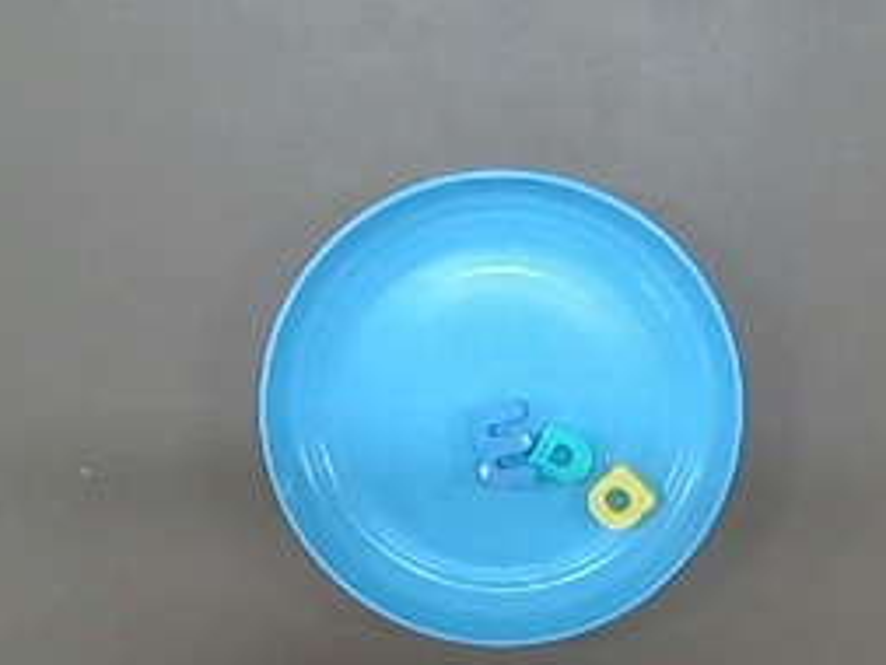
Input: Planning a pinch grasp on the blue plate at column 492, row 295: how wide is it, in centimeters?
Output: Roughly 19.7 centimeters.
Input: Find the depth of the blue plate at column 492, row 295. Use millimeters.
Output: Looks like 563 millimeters.
